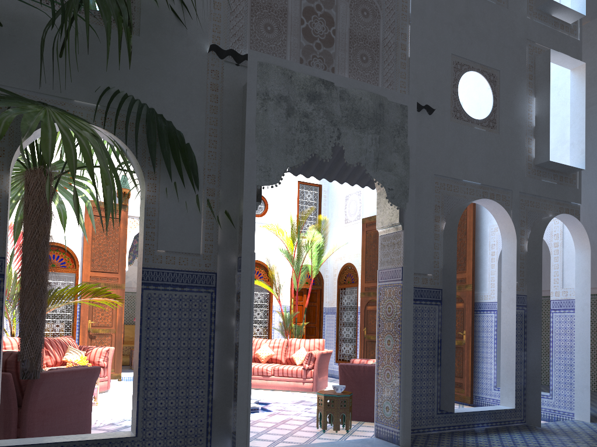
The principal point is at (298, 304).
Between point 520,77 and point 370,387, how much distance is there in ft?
9.89

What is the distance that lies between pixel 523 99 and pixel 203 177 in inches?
119

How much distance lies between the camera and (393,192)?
3416 mm

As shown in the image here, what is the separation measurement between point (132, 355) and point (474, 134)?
6.41 m

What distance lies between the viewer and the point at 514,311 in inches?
163

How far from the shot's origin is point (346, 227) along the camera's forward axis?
8.42 m

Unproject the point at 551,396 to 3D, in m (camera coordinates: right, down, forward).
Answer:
(2.46, 0.89, 4.95)

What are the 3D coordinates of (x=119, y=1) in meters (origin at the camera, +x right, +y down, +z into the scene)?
(-0.81, -1.37, 2.31)

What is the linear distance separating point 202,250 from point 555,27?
400 cm

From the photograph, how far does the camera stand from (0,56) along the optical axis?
8.62ft

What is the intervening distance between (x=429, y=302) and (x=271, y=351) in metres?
3.56

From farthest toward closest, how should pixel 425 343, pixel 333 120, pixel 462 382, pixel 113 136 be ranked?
1. pixel 462 382
2. pixel 425 343
3. pixel 333 120
4. pixel 113 136

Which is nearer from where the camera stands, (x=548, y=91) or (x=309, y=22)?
(x=309, y=22)

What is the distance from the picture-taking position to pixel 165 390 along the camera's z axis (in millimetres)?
2978

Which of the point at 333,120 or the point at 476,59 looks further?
the point at 476,59

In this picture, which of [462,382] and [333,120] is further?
[462,382]

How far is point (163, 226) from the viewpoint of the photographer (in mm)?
2987

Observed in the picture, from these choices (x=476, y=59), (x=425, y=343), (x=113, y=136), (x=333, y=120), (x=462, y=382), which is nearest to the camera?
(x=113, y=136)

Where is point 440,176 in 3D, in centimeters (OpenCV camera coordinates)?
(111, -100, 399)

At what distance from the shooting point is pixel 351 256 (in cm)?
823

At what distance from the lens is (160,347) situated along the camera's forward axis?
117 inches

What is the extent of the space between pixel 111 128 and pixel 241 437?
189 centimetres

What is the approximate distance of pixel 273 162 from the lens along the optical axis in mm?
3017
